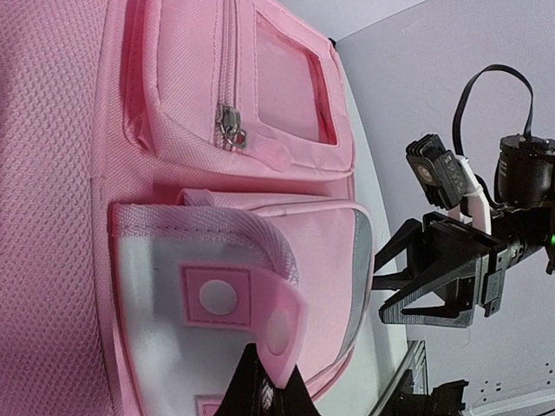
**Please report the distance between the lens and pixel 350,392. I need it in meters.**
~0.363 meters

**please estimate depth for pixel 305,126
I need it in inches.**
~6.7 inches

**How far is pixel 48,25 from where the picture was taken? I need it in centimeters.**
~5.7 centimeters

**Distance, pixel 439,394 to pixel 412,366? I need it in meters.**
~0.149 meters

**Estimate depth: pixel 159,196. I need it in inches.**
~4.0 inches

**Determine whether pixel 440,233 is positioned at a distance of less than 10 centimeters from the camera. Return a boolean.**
false

